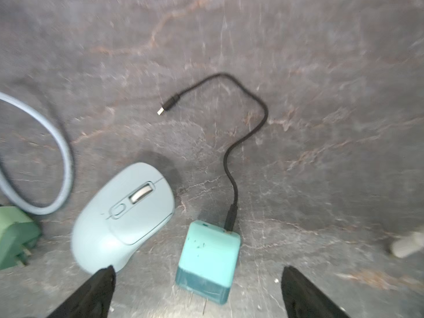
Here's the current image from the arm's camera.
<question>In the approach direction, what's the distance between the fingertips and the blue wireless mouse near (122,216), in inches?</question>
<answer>2.3 inches</answer>
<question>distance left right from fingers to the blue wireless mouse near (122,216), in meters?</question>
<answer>0.061 meters left</answer>
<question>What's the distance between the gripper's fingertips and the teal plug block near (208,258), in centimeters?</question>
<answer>5.0 centimeters</answer>
